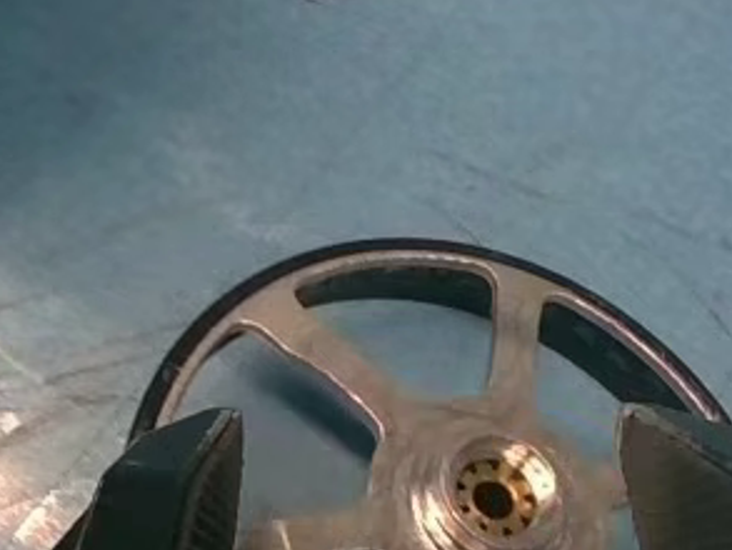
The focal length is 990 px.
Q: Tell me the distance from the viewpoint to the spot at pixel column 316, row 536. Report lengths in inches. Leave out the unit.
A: 5.0
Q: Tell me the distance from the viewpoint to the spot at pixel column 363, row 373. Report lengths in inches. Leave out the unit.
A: 5.5
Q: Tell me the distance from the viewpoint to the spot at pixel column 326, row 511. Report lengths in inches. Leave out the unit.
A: 5.0
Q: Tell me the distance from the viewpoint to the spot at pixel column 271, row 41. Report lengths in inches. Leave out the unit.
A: 7.3
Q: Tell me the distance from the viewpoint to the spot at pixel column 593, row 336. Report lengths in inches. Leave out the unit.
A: 6.2
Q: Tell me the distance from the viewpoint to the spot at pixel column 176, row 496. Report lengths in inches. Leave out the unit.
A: 3.1
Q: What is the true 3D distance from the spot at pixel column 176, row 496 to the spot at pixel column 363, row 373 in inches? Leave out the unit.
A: 2.5
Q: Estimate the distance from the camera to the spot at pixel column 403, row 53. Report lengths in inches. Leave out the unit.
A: 7.4
